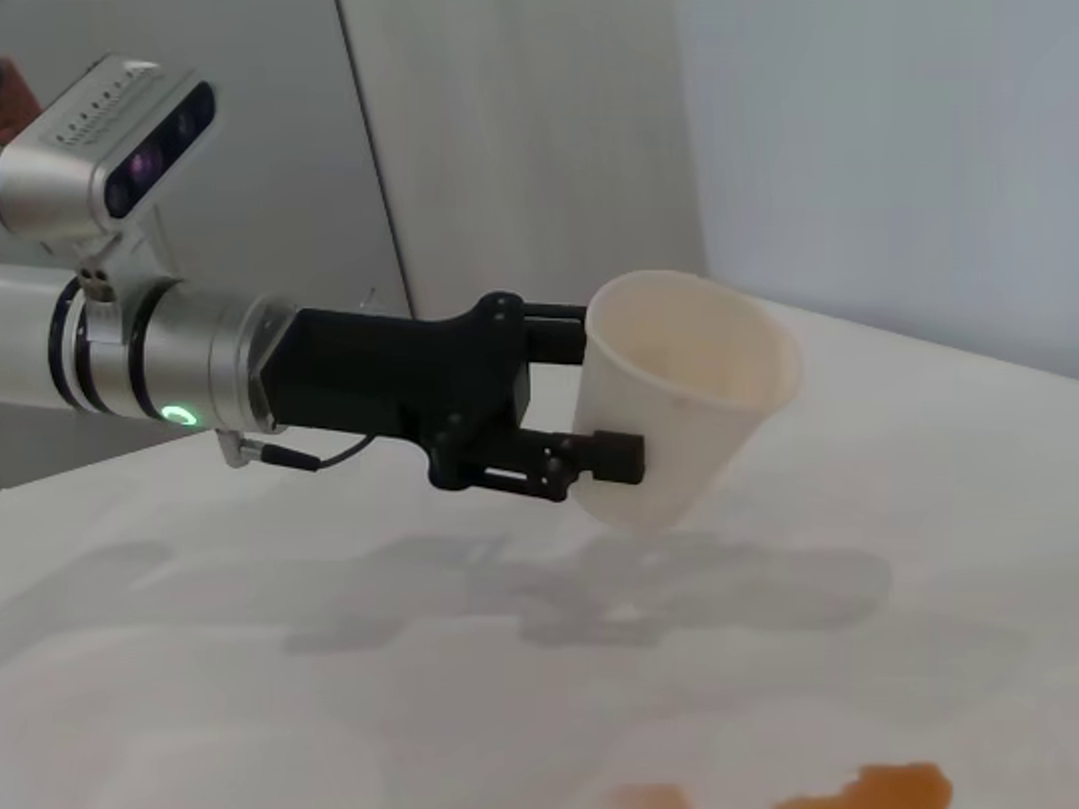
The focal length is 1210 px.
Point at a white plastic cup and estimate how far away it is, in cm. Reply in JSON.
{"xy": [691, 363], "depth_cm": 45.9}
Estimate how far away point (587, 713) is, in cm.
41.3
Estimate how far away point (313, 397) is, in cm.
42.9
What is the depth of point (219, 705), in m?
0.458
